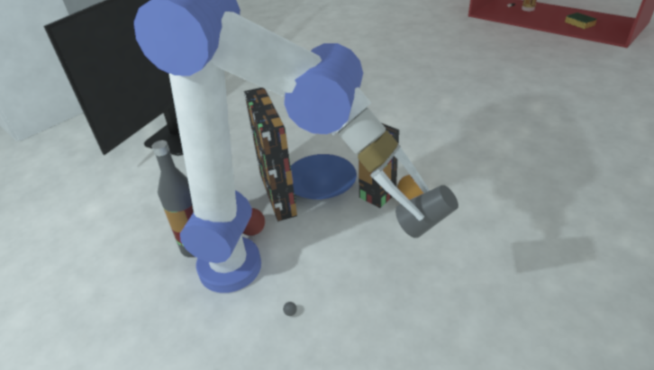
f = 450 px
How far does the point at <249, 368> lie from the point of view of this shot? Use centimeters. Format: JSON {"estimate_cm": 84.0}
Along the viewing direction, how far away is the point at <245, 245>? Use centimeters. Format: JSON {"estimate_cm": 103.2}
Distance of the bottle at <173, 194> from the lens? Use centimeters. Format: JSON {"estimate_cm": 93.5}
